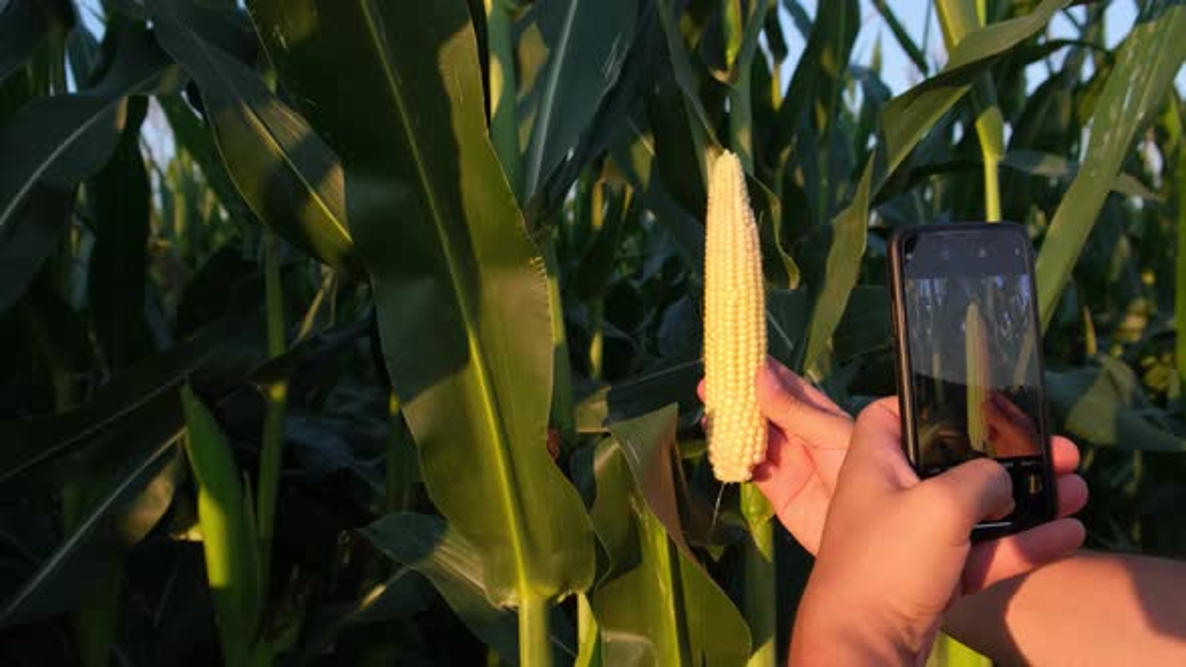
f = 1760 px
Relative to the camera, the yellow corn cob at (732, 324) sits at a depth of ninety-three centimetres.
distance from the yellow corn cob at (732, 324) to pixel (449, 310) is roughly sixteen centimetres
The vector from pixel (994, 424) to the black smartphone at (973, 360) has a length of three centimetres.
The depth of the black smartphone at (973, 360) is eighty-eight centimetres.
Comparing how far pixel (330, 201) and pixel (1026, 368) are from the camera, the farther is pixel (330, 201).
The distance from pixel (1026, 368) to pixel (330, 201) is forty-five centimetres.
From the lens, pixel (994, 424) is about eighty-eight centimetres away.
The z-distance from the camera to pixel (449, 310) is ninety-seven centimetres.
